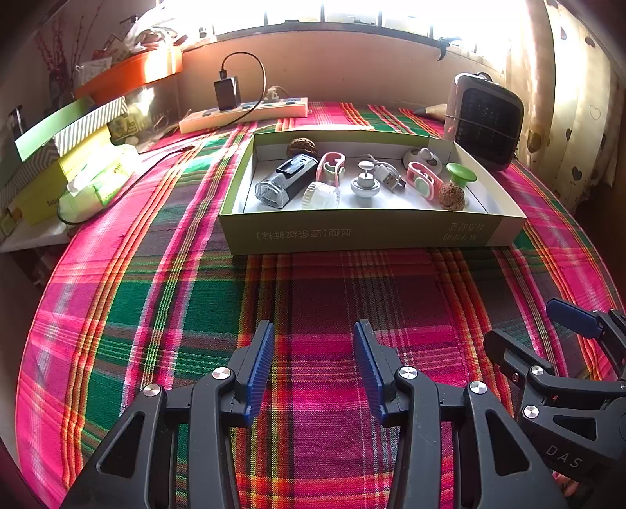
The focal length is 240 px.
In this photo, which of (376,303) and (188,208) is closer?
(376,303)

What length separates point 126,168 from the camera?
0.25 m

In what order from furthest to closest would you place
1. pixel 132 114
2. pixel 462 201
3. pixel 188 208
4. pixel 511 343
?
pixel 132 114, pixel 188 208, pixel 462 201, pixel 511 343

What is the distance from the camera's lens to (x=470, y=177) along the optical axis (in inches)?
7.12

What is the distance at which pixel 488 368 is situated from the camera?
0.348ft

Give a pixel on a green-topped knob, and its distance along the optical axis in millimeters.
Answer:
[461, 172], 186 millimeters

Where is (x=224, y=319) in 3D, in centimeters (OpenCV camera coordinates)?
(-5.2, 3.1, 13.3)

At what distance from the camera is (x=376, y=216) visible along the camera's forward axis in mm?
139

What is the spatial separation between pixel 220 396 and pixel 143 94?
0.59 m

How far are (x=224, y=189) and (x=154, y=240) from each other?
85mm

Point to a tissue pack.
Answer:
[98, 184]

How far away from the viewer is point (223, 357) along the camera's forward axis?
0.12 meters

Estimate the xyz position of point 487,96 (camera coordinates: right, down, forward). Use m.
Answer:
(0.227, -0.220, 0.192)

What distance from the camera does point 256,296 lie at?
5.63 inches

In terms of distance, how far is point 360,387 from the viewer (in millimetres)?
108

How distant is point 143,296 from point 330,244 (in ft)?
0.46

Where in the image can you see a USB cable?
(385, 174)

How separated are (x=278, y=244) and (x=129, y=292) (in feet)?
0.40

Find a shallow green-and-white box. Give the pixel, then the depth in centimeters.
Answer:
(372, 235), 15.2 centimeters

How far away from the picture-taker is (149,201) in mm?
220

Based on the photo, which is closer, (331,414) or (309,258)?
(331,414)

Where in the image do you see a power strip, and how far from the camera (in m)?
(243, 114), 0.363 m

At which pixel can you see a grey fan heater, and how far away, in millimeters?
(485, 121), 217 millimeters
